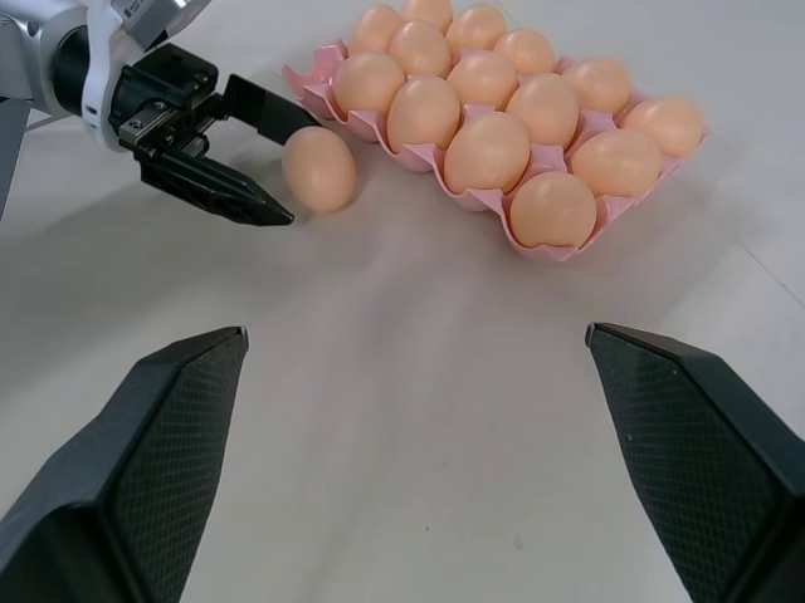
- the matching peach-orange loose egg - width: 3.9 cm
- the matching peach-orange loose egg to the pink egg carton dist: 8.0 cm
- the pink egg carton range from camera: 25.8 cm
